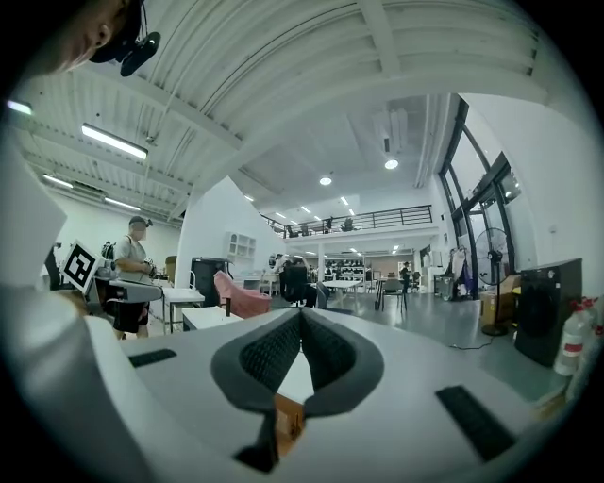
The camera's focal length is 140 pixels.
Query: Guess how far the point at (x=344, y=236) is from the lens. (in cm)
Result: 631.2 centimetres
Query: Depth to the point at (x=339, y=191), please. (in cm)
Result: 723.9 centimetres
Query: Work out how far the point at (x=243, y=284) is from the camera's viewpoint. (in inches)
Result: 134.7 inches
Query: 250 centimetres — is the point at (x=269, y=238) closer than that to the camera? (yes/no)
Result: no
